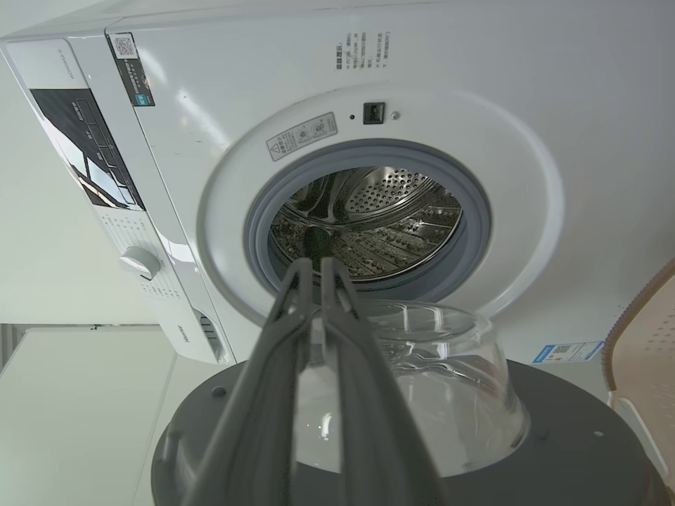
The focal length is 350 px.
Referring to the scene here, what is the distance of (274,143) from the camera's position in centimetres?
38.8

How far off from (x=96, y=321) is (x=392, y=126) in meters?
1.743

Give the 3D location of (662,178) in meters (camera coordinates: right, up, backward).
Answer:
(0.383, 0.087, -0.424)

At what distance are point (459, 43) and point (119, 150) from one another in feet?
1.210

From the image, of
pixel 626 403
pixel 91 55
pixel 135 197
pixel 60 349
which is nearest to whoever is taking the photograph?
pixel 91 55

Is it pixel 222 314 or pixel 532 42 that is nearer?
pixel 532 42

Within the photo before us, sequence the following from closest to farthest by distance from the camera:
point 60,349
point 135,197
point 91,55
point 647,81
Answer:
1. point 91,55
2. point 647,81
3. point 135,197
4. point 60,349

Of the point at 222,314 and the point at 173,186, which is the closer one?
the point at 173,186

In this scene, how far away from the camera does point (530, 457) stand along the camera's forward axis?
0.286 meters

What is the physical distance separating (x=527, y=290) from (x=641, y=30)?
354 millimetres

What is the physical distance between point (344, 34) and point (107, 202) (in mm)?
357

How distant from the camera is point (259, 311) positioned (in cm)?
60.7

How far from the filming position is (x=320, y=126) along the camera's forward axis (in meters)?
0.378

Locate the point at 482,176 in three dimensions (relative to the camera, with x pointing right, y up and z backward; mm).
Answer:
(173, 92, -430)

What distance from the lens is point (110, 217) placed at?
45.2 cm

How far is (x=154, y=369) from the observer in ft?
4.402

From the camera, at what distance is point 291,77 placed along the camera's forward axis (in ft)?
1.061

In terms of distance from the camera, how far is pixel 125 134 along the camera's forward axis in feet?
1.187

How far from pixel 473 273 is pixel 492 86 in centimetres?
29.4

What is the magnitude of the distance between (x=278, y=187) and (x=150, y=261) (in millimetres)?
233

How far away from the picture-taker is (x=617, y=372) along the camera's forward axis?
0.513 m

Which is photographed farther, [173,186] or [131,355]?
[131,355]

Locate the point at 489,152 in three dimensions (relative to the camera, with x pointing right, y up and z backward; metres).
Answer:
(0.171, 0.114, -0.407)
